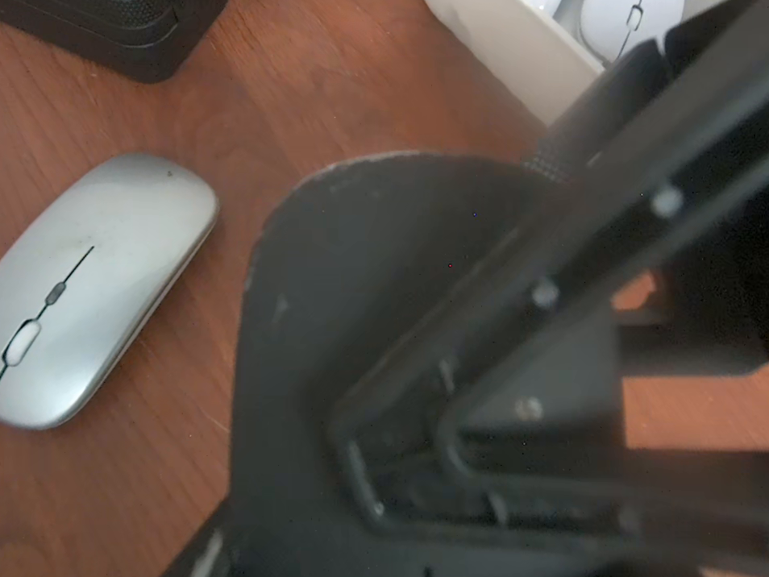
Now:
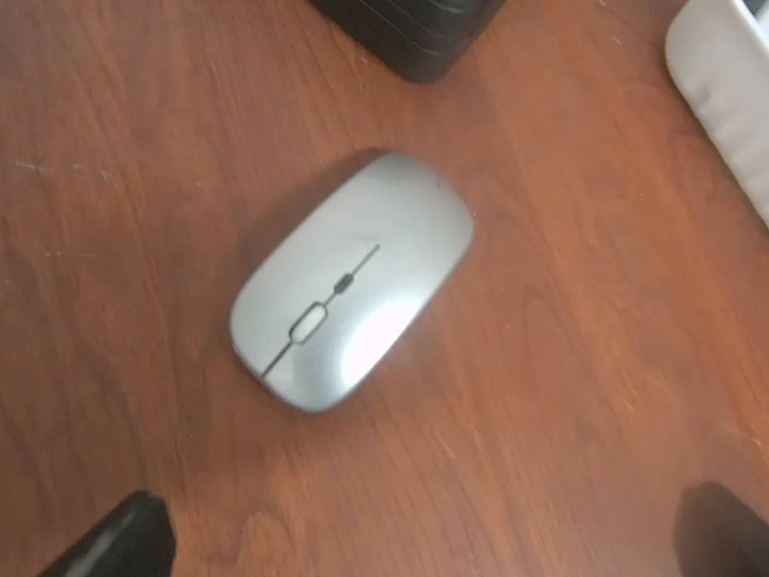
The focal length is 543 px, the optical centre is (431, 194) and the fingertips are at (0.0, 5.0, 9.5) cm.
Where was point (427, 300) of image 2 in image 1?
[167, 285]
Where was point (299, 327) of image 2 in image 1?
[11, 349]
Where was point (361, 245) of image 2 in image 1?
[74, 252]
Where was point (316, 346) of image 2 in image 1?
[34, 362]
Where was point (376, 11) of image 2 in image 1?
[71, 22]
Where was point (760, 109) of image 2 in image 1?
[493, 16]
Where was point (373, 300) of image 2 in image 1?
[92, 300]
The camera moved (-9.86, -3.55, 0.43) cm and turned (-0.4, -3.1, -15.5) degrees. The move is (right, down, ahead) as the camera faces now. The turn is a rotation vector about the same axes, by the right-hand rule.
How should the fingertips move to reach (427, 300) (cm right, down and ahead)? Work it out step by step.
Same point in image 1: (167, 285)
Lens distortion: small
With the camera's turn undone = (167, 285) rotated by (0.4, 3.1, 15.5) degrees = (189, 211)
Disparity in x = 189 − 427 = -238 px
Pixels from centre = 189 − 431 = -242 px
Depth = (focal length × move right − pixels from centre × move ahead) / disparity = (543 × (-9.86) − (-242) × 0.43) / (-238) = (-5353.98 − (-104.06)) / (-238) = -5249.92 / (-238) = 22.1 cm
Right of the camera ≈ -0.2 cm
Down from the camera ≈ 4.0 cm
Offset = (right, down, depth) − fingertips = (-0.2, 4.0, 22.1) − (0.0, 5.0, 9.5) = (-0.2, -1.0, 12.6) cm
Between the fingers? no
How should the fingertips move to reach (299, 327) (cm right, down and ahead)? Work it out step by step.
Same point in image 1: (11, 349)
Lens distortion: small
With the camera's turn undone = (11, 349) rotated by (0.4, 3.1, 15.5) degrees = (32, 230)
Disparity in x = 32 − 299 = -267 px
Pixels from centre = 32 − 431 = -399 px
Depth = (focal length × move right − pixels from centre × move ahead) / disparity = (543 × (-9.86) − (-399) × 0.43) / (-267) = (-5353.98 − (-171.57)) / (-267) = -5182.41 / (-267) = 19.4 cm
Right of the camera ≈ -4.7 cm
Down from the camera ≈ 4.4 cm
Offset = (right, down, depth) − fingertips = (-4.7, 4.4, 19.4) − (0.0, 5.0, 9.5) = (-4.7, -0.6, 9.9) cm
Between the fingers? no
